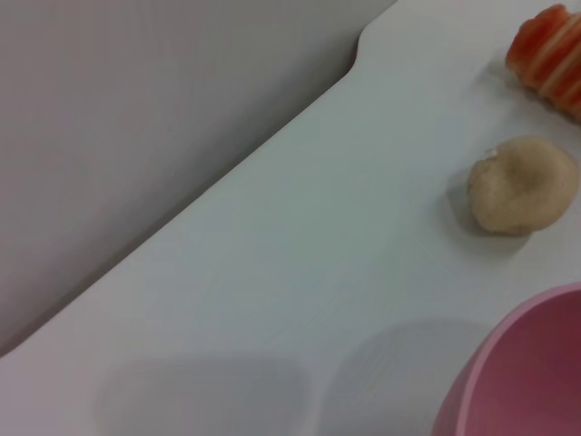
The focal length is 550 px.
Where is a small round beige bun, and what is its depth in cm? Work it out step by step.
Pixel: (523, 186)
Edges: (523, 136), (523, 234)
Size in the image = 234 - 136 = 98 px
True size ~ 5.6 cm
Depth = focal length * true size / size in the image = 550 * 5.6 / 98 = 31.4 cm
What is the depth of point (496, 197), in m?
0.312
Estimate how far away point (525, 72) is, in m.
0.388
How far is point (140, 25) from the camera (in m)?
0.283
